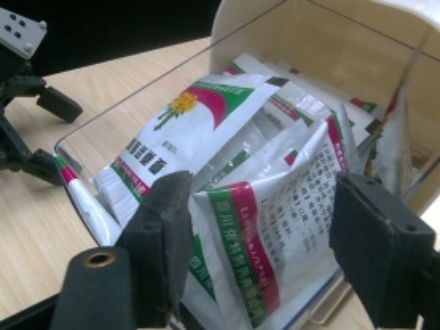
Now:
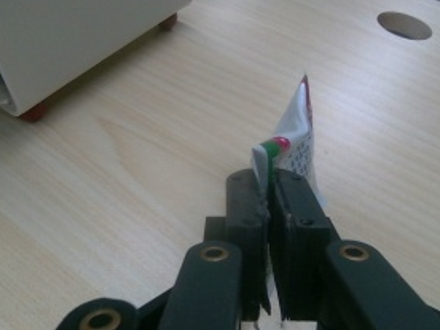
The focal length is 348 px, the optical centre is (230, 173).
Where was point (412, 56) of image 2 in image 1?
out of view
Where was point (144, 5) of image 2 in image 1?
hidden
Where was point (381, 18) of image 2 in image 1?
out of view
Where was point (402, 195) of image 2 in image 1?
out of view
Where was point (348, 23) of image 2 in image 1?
out of view
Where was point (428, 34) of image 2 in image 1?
out of view
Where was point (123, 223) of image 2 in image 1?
out of view
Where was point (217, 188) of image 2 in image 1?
out of view
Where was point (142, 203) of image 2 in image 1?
out of view
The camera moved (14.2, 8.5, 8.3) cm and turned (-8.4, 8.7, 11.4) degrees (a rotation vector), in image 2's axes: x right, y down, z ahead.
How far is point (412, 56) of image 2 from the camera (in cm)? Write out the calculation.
Same point in image 1: out of view, so can't triangulate
Depth ≈ 27.5 cm
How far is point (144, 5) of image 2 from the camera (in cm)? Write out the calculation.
Same point in image 1: hidden, so can't triangulate
Depth ≈ 20.7 cm
